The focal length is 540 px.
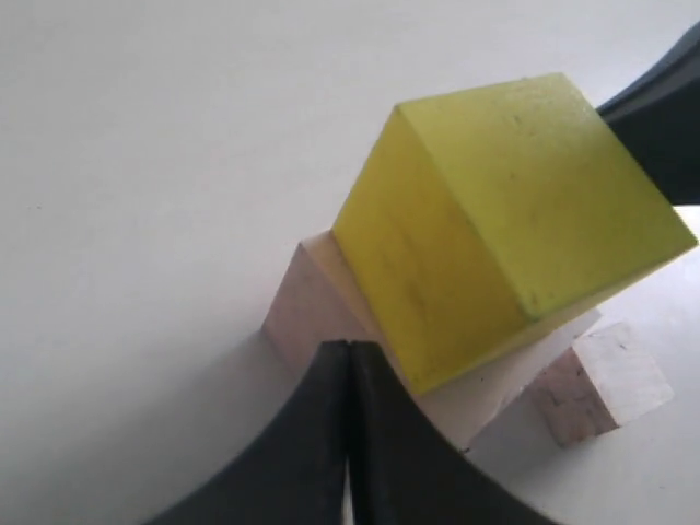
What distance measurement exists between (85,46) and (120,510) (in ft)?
0.74

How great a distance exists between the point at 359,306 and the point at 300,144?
15.3 cm

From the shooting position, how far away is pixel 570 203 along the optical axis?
0.13 m

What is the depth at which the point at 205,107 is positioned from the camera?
291mm

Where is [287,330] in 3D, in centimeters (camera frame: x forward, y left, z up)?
(21.4, 2.4, -3.7)

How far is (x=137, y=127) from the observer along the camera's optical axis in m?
0.27

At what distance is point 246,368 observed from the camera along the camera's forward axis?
0.23 metres

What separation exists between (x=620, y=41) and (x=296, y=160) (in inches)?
13.14

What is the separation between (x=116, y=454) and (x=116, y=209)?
10.6cm

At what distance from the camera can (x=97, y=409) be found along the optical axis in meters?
0.20

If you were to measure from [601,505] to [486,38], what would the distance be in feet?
1.02

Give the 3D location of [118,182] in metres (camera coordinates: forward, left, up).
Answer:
(0.253, 0.107, 0.026)

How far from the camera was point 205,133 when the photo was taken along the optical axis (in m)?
0.28

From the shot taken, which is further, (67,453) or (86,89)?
(86,89)

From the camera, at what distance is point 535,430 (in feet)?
0.83

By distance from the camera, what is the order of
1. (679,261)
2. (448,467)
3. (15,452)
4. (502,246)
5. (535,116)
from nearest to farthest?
(448,467) → (502,246) → (535,116) → (15,452) → (679,261)

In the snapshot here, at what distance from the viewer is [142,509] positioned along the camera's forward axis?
191 mm

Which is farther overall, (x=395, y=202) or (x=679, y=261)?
(x=679, y=261)

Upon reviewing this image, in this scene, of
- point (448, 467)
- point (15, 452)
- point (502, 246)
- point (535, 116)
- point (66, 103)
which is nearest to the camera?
point (448, 467)

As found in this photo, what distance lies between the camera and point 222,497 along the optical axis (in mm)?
62

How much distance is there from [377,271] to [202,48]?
214mm

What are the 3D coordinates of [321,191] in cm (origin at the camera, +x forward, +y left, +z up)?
(28.6, 1.4, 2.5)

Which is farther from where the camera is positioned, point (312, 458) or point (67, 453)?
point (67, 453)
